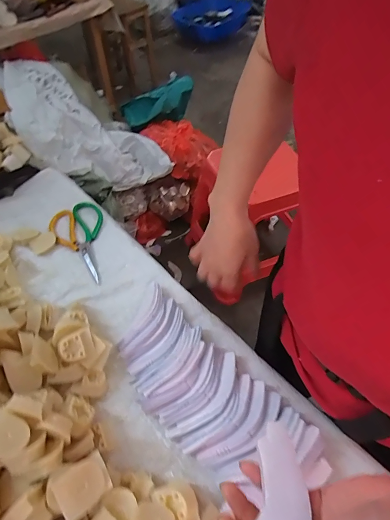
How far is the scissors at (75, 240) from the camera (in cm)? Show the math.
Opposite edges: (98, 206), (95, 282)
True size across the view ≈ 14.3 cm
Apparent size = sqrt((98 - 95)^2 + (282 - 206)^2) = 76 px
Focal length ≈ 330 px
Depth = focal length * true size / apparent size = 330 * 14.3 / 76 = 62.1 cm
